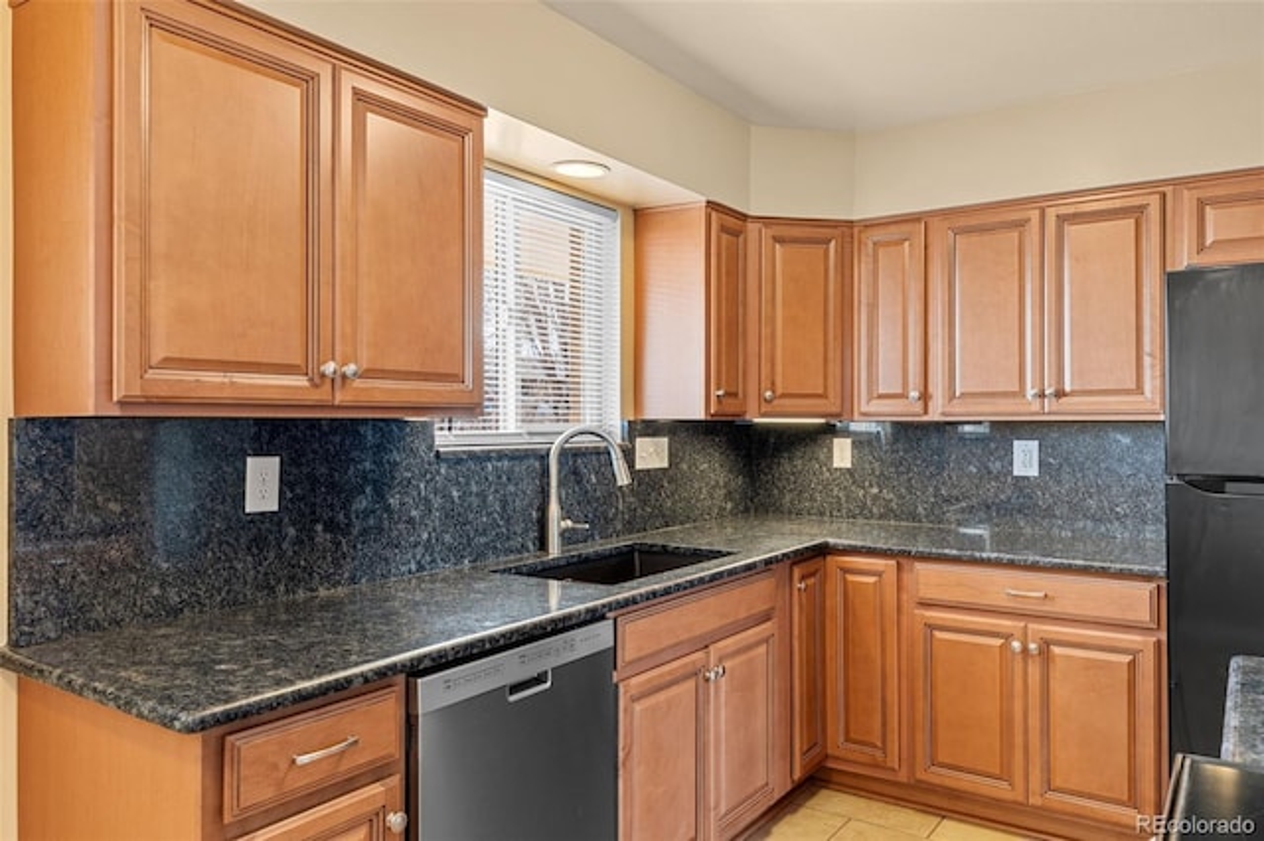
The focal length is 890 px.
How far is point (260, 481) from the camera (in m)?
1.887
